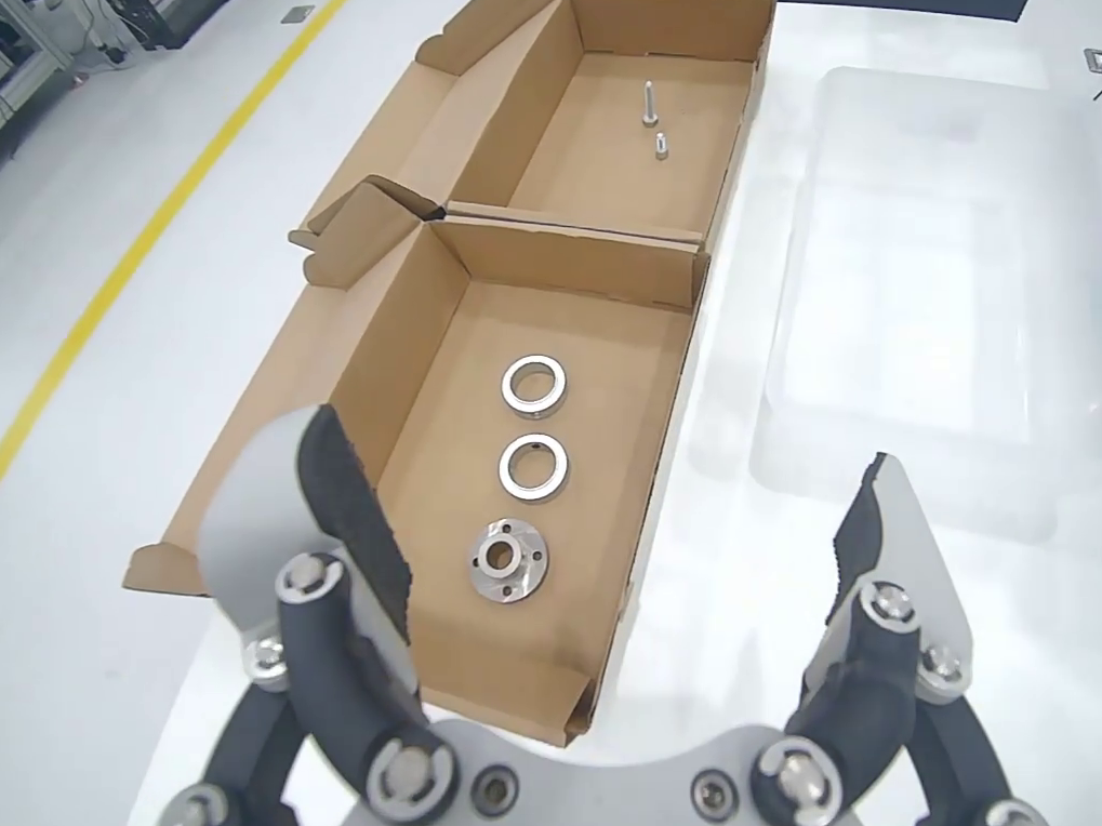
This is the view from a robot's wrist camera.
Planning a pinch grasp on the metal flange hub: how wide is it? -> The breadth of the metal flange hub is about 0.052 metres.
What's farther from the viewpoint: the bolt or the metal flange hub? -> Comparing the bolt with the metal flange hub, the object at greater depth is the bolt.
